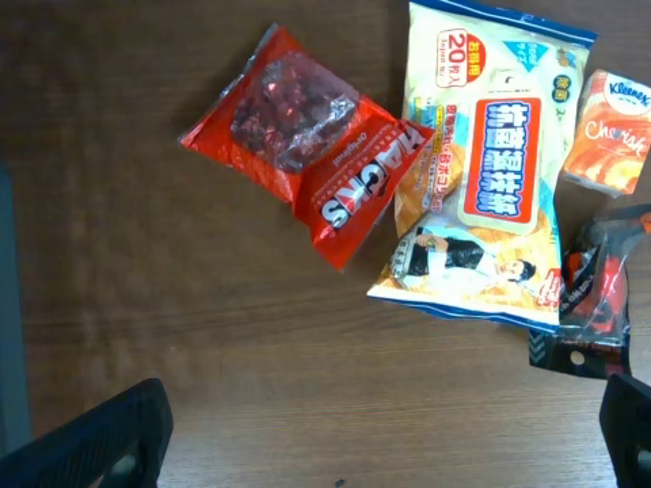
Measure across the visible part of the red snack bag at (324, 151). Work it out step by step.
Actual size ≈ 13.7 cm
Edge pixels: (235, 80), (387, 202)
Size in the image = √((387 − 235)² + (202 − 80)²) = 195 px
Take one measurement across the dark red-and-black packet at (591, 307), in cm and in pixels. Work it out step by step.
Actual size ≈ 12.2 cm
Edge pixels: (574, 375), (617, 210)
Size in the image = √((617 − 574)² + (375 − 210)²) = 171 px
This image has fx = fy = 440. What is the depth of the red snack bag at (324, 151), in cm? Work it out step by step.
Distance from the camera = focal length × actual size / size in the image = 440 × 13.7 / 195 = 30.9 cm
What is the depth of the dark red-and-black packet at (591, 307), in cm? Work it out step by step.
Distance from the camera = focal length × actual size / size in the image = 440 × 12.2 / 171 = 31.4 cm
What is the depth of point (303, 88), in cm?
30.0
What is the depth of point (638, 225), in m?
0.287
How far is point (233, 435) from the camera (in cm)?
33.8
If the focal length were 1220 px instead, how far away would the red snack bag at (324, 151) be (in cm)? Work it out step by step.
Distance from the camera = focal length × actual size / size in the image = 1220 × 13.7 / 195 = 85.7 cm
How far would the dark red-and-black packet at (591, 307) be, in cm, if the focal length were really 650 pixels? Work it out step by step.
Distance from the camera = focal length × actual size / size in the image = 650 × 12.2 / 171 = 46.4 cm
